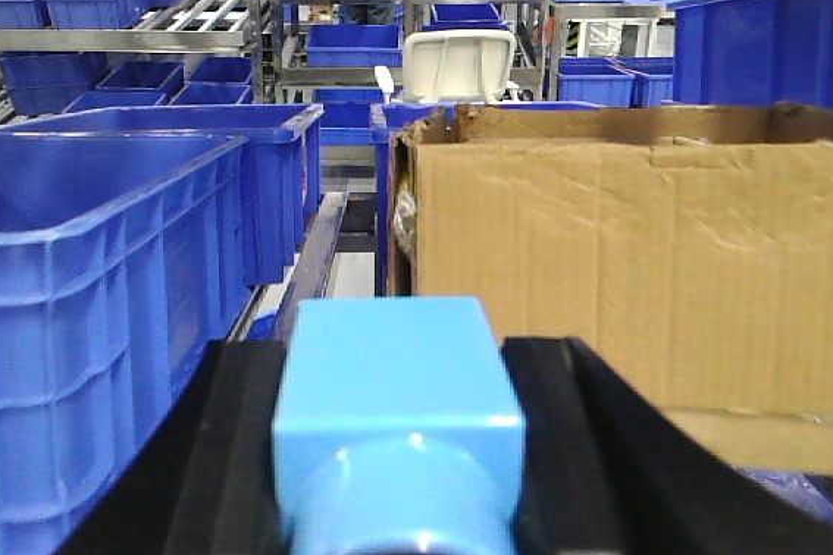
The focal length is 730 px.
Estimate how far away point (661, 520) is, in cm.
7.5
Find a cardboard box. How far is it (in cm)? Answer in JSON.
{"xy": [628, 265], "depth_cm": 42.3}
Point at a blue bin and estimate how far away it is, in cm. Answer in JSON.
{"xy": [68, 291], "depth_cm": 33.0}
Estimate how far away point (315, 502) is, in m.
0.083
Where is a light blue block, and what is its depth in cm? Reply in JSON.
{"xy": [398, 401], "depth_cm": 9.2}
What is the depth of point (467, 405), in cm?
9.1
